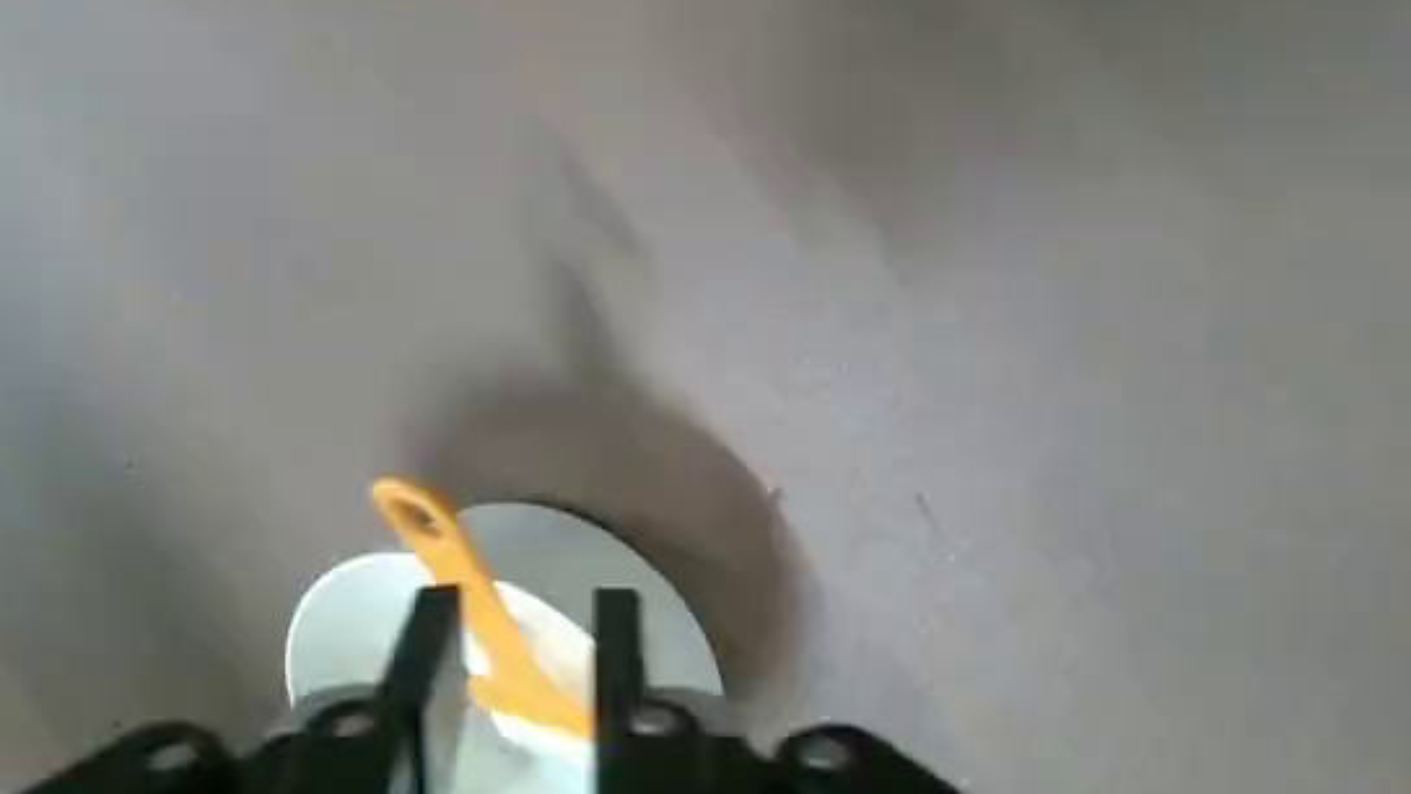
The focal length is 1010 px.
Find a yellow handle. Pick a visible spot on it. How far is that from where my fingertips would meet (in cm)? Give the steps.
Where the fingertips would meet: pixel (529, 636), depth ~ 15.6 cm
Yellow handle: pixel (514, 688), depth ~ 22.8 cm
Ahead = object depth - fingertip depth = 22.8 - 15.6 = 7.2 cm
Right of the fingertips ~ -0.7 cm
Down from the fingertips ~ 3.8 cm
Total distance = sqrt(ahead**2 + right**2 + down**2) = sqrt(7.2**2 + (-0.7)**2 + 3.8**2) = 8.2 cm
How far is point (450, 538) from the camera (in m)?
0.230
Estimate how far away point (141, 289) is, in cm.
30.9
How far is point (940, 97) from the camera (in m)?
0.188
